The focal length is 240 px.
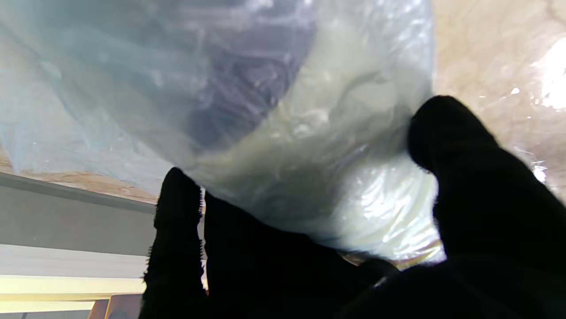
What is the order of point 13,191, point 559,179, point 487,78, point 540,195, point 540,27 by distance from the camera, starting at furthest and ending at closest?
point 13,191
point 559,179
point 487,78
point 540,27
point 540,195

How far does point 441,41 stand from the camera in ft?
0.341

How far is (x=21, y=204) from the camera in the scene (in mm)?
301

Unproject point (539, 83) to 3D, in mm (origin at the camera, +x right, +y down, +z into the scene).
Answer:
(137, -40, 125)

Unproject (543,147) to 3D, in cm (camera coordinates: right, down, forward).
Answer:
(20.5, -0.9, 18.5)

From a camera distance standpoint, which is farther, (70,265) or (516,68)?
(70,265)

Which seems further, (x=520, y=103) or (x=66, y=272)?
(x=66, y=272)

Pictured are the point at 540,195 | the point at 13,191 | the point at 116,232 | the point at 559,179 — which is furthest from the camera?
the point at 116,232

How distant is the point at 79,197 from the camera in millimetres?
345

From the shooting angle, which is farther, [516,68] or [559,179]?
[559,179]

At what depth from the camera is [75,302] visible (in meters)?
0.301

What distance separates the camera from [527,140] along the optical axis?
177 millimetres

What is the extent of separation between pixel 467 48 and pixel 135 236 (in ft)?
1.489

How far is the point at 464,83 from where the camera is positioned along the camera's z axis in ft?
0.420

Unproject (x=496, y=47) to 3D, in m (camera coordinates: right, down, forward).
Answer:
(0.097, -0.051, 0.107)

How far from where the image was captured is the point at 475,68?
0.391 feet

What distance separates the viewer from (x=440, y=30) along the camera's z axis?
99mm

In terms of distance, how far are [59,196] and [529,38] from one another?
48.8 cm

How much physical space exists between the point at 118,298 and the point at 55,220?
13.6 cm

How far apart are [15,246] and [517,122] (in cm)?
50.8

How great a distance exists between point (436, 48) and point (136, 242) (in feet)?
1.459

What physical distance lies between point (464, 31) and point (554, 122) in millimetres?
120

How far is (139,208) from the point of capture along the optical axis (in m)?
0.397
